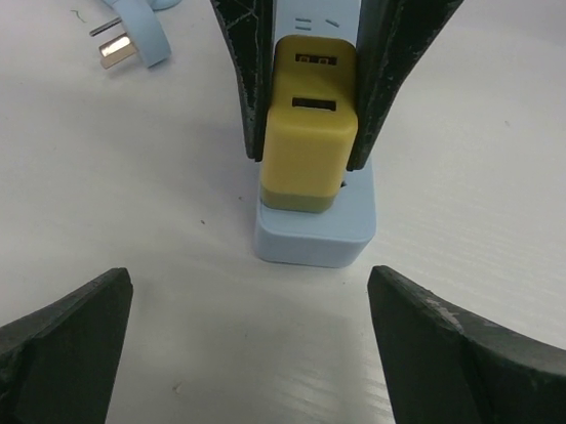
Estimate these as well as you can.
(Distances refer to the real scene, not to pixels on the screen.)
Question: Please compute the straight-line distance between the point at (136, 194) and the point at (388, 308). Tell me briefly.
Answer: I'd say 125 mm.

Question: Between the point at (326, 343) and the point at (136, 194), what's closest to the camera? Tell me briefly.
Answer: the point at (326, 343)

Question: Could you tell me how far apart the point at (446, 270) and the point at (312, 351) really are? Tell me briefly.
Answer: Estimated: 67 mm.

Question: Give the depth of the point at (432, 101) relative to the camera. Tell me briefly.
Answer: About 240 mm from the camera.

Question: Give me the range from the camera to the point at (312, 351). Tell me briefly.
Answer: The depth is 165 mm.

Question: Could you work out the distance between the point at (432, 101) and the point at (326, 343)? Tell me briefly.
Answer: Roughly 144 mm.

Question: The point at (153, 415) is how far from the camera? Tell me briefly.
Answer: 150 mm from the camera.

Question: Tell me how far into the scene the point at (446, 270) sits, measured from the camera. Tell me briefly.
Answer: 187 mm.

